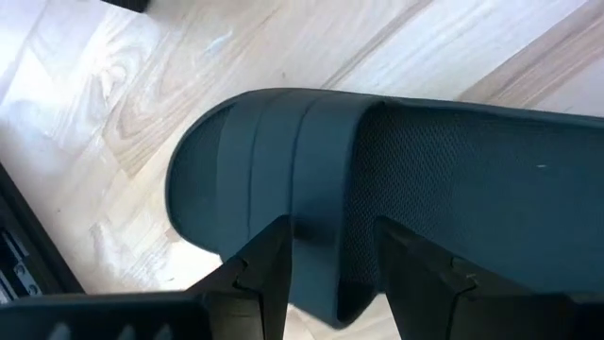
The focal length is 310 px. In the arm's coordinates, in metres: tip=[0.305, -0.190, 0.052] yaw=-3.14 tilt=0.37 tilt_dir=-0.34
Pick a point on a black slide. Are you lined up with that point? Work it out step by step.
Black slide: at (481, 174)
Spot straight below the gripper: (332, 226)
Offset right in the image ~ 0.052 m
Offset up in the image ~ 0.015 m
Image right, in the arm's axes = (cos(yaw), sin(yaw)) = (cos(-3.14), sin(-3.14)) = (-1.000, -0.002)
Image up, in the arm's axes = (-sin(yaw), cos(yaw)) = (0.002, -1.000)
Move = offset right * image right + offset up * image up = 0.052 * (-1.000, -0.002) + 0.015 * (0.002, -1.000) = (-0.052, -0.015) m
Goal = tip + move = (0.305, -0.190) + (-0.052, -0.015) = (0.253, -0.205) m
Length of the move = sqrt((-0.052)**2 + (-0.015)**2) = 0.054 m
Lined up (within 0.02 m)? 0.054 >= 0.02, so no
